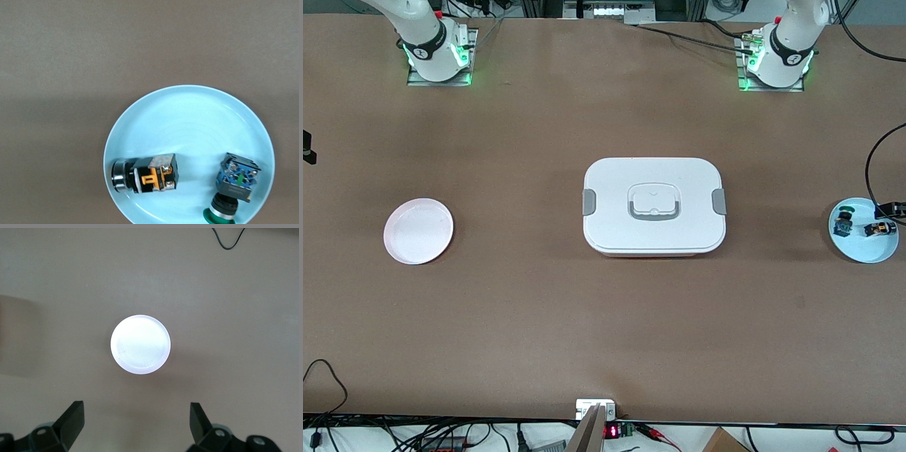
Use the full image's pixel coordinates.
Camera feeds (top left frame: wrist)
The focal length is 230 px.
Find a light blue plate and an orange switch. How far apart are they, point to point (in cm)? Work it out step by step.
Light blue plate: pixel (185, 120), depth ≈ 25.1 cm
Orange switch: pixel (148, 175), depth ≈ 23.5 cm
Offset across the image ≈ 6.9 cm
Depth offset = 25.1 − 23.5 = 1.6 cm
Distance = √(offset across the image² + depth offset²) = √(6.9² + 1.6²) = 7.1 cm
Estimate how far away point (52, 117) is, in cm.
25.6
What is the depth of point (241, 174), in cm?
23.8
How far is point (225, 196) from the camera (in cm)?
25.3
